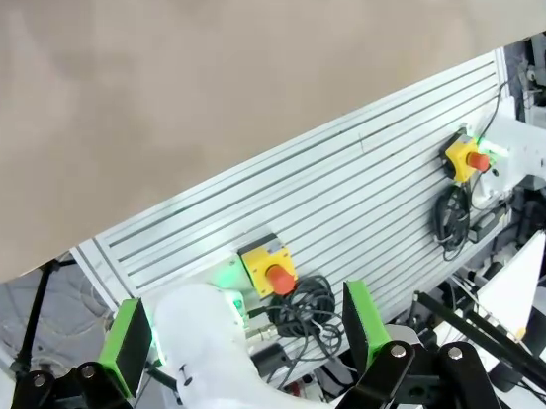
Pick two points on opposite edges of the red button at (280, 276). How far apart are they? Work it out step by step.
Real span ~ 5.0 cm
Edge pixels: (274, 265), (288, 292)
Span in pixels = sqrt((288 - 274)**2 + (292 - 265)**2) = 30 px
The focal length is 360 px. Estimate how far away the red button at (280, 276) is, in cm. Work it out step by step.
Distance = focal length * real span / span in pixels = 360 * 5.0 / 30 = 60.0 cm
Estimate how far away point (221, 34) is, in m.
0.357
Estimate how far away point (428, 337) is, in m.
0.793
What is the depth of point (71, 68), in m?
0.319
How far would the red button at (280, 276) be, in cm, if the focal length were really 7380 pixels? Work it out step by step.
Distance = focal length * real span / span in pixels = 7380 * 5.0 / 30 = 1230.0 cm
